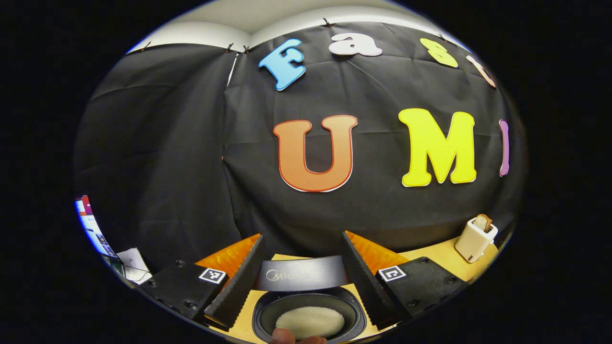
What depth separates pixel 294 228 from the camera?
21.81 inches

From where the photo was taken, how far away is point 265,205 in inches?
22.73

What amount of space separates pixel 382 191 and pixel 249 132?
0.57m

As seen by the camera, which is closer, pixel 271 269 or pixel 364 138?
pixel 271 269

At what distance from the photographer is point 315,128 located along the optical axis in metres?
0.51

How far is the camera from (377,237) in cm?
46.1

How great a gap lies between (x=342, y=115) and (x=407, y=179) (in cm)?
32.4

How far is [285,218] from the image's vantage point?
1.824ft

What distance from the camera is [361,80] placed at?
1.384ft

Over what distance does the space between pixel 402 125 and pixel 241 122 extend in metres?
0.63

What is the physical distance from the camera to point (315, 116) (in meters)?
0.51

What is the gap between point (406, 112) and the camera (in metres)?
0.37

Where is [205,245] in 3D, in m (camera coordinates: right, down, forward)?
(-0.471, 0.387, 0.520)

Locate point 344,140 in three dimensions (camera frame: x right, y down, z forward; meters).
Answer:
(0.129, -0.124, 0.479)

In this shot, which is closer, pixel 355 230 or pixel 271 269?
pixel 271 269

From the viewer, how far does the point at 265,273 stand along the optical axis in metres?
0.10

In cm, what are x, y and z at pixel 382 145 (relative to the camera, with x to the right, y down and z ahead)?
(24.7, -10.2, 43.0)

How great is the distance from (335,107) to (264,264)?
0.53 m

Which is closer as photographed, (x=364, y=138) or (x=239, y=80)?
(x=364, y=138)

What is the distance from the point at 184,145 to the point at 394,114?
0.81 meters

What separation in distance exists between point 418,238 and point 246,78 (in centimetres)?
117.8

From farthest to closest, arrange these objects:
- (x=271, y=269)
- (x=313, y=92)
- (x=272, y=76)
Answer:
1. (x=272, y=76)
2. (x=313, y=92)
3. (x=271, y=269)

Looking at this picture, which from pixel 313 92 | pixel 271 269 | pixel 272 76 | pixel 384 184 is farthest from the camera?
pixel 272 76
